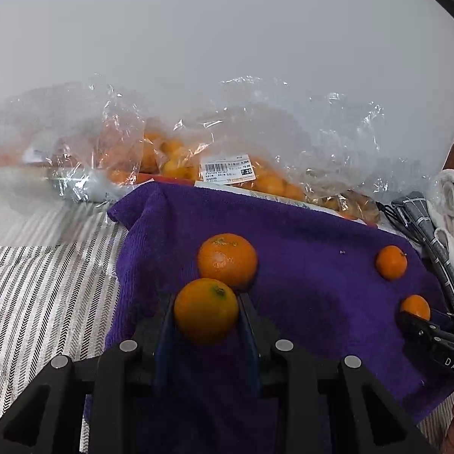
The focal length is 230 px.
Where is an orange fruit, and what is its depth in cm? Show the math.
Location: (205, 308)
Opposite edges: (181, 289), (228, 331)
Apparent span = sqrt((228 - 181)^2 + (331 - 289)^2) = 63 px
Actual span ≈ 2.9 cm
Distance = focal length * actual span / apparent span = 230 * 2.9 / 63 = 10.6 cm
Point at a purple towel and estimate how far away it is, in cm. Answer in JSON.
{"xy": [318, 286], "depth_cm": 18.2}
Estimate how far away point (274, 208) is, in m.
0.200
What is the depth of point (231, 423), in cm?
9.5
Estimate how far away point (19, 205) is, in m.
0.182
